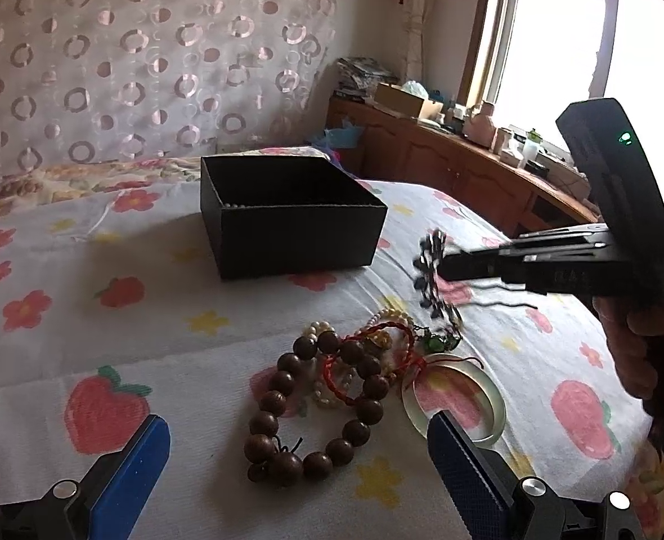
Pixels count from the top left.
distance camera the box at pixel (295, 221)
Answer:
It's roughly 237 millimetres from the lens.
Pick the nearer of the surface at (516, 210) and the surface at (253, 190).
Answer:
It's the surface at (253, 190).
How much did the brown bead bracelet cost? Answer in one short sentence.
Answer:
The photo doesn't show what the bracelet cost, so I can't tell.
Of the surface at (227, 370) and the surface at (431, 192), which has the smaller depth?
Answer:
The surface at (227, 370) is nearer.
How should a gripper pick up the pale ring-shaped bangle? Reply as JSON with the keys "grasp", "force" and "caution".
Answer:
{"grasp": "pinch the band across one side of the ring", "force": "gentle", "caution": "avoid snagging the nearby strings and beads, and don't drop it in case it is brittle"}
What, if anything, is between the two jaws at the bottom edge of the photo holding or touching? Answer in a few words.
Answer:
Nothing; the jaws are open.
